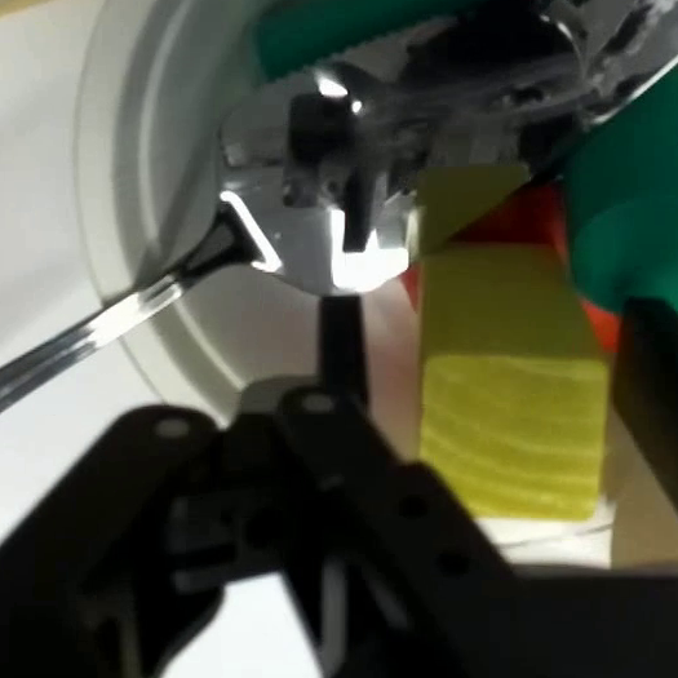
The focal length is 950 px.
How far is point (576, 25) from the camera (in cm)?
17.4
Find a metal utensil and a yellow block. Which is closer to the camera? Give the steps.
Metal utensil: pixel (340, 133), depth ~ 18.4 cm
Yellow block: pixel (513, 421), depth ~ 14.9 cm
Comparison: 14.9 < 18.4
Closer to the camera: yellow block
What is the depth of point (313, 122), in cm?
18.4
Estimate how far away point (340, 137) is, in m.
0.185
